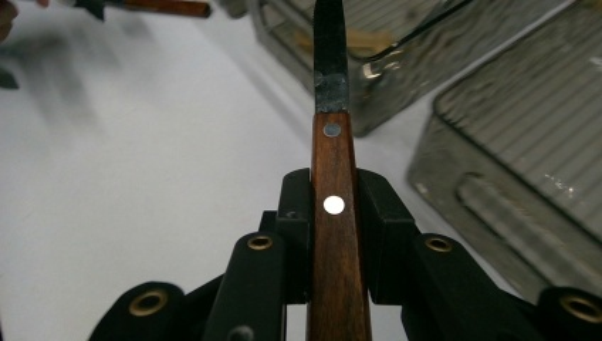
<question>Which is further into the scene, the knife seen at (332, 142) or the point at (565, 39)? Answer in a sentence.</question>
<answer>That's the point at (565, 39).</answer>
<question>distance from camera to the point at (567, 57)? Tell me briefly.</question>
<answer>Roughly 9.7 in.</answer>
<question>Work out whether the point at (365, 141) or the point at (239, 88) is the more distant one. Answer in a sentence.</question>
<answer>That's the point at (239, 88).</answer>
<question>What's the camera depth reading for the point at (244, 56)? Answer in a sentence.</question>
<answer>The camera is 11.1 in from the point at (244, 56).</answer>
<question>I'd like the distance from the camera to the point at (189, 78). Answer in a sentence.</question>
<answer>I'd estimate 10.9 in.</answer>
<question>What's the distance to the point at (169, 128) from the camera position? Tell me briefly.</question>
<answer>Estimated at 9.9 in.</answer>
